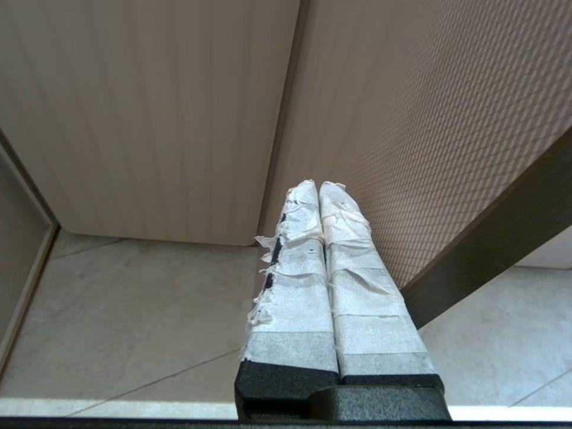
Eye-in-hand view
<question>Can you tell me whether the spot at (177, 96) or the spot at (257, 219) is closer to the camera?
[A] the spot at (177, 96)
[B] the spot at (257, 219)</question>
<answer>A</answer>
<question>depth of the spot at (39, 326)
[A] 77.5 cm
[B] 50.6 cm</question>
<answer>A</answer>
<question>Depth of the spot at (40, 394) from the viewer?
[A] 37.5 cm
[B] 19.8 cm
[C] 10.5 cm
[D] 71.1 cm</question>
<answer>D</answer>
<question>In this picture, how far from the camera is the spot at (194, 187)?
[A] 35.6 cm
[B] 142.4 cm
[C] 71.2 cm</question>
<answer>C</answer>
<question>What is the distance between the camera and the spot at (22, 291)?
[A] 112.3 cm
[B] 77.6 cm</question>
<answer>B</answer>
<question>Give me the depth of the spot at (81, 243).
[A] 89.4 cm
[B] 165.2 cm
[C] 48.4 cm
[D] 26.2 cm</question>
<answer>A</answer>
<question>How far does the spot at (39, 326) sit from the spot at (40, 394)?
[A] 13.3 cm
[B] 51.2 cm
[C] 26.1 cm
[D] 6.8 cm</question>
<answer>A</answer>
